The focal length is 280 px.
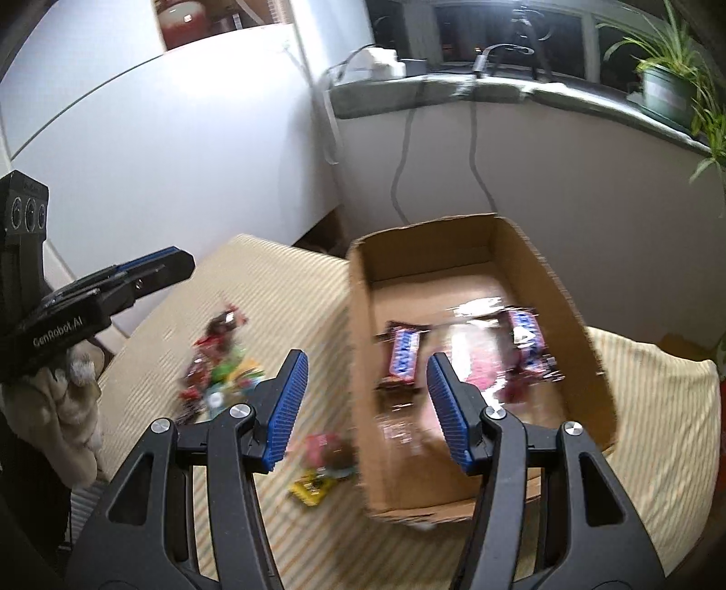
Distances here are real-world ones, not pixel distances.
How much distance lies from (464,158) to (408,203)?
17.6 cm

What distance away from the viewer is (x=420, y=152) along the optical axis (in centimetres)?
49.6

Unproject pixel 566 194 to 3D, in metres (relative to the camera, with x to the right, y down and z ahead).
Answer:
(0.356, -0.163, 0.382)

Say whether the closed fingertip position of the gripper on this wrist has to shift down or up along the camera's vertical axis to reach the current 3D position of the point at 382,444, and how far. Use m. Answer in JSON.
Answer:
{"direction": "down", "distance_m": 0.085}

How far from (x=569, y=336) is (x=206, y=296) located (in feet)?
1.456

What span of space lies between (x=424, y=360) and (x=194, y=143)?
48.6 cm

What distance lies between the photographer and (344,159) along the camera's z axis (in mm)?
611

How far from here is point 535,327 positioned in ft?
0.585

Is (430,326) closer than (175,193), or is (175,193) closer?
(430,326)

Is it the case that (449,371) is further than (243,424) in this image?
Yes

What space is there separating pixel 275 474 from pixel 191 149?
489 millimetres

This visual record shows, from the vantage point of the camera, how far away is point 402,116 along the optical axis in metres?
0.464

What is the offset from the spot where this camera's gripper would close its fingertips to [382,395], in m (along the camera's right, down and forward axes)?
(0.012, 0.054, 0.090)

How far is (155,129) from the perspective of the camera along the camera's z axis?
0.296 meters

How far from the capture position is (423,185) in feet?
1.791

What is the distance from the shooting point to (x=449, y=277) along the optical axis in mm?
300

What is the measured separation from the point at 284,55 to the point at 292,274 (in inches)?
19.28

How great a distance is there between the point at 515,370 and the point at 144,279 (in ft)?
0.772

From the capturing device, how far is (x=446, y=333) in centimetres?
21.2

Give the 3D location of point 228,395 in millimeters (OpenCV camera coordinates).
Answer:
(-144, 113, 248)

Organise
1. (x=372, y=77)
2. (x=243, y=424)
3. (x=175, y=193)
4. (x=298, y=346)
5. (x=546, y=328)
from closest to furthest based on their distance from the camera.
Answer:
(x=243, y=424) → (x=546, y=328) → (x=298, y=346) → (x=175, y=193) → (x=372, y=77)

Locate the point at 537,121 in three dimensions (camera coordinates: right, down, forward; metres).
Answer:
(0.277, -0.268, 0.331)

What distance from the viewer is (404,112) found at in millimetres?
456

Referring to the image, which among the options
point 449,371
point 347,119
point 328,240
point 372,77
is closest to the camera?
point 449,371

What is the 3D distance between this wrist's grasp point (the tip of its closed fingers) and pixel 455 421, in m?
0.060

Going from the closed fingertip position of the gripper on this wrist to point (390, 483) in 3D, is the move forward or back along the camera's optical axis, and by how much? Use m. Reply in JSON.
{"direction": "forward", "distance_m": 0.040}

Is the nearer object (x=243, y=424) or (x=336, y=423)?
(x=243, y=424)
